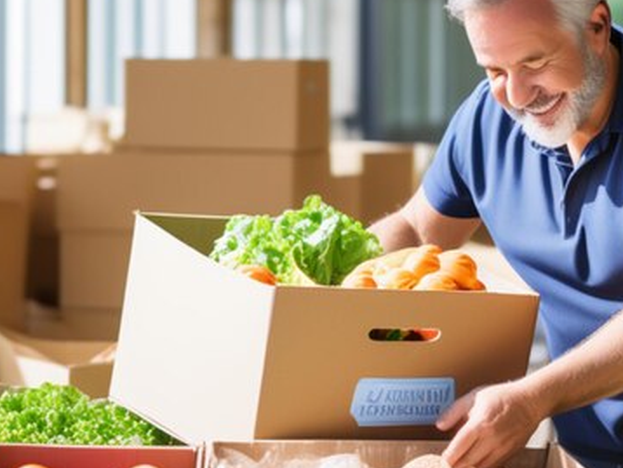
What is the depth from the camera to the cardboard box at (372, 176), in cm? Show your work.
Edges: (328, 180), (418, 180)
True size across the view ≈ 30.5 cm
Apparent size = 418 - 328 = 90 px
Focal length ≈ 1650 px
Distance from the camera = focal length · true size / apparent size = 1650 · 30.5 / 90 = 559.2 cm
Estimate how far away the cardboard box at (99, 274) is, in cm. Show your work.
Edges: (95, 229), (95, 309)
True size across the view ≈ 21.1 cm
Apparent size = 309 - 229 = 80 px
Distance from the camera = focal length · true size / apparent size = 1650 · 21.1 / 80 = 435.2 cm
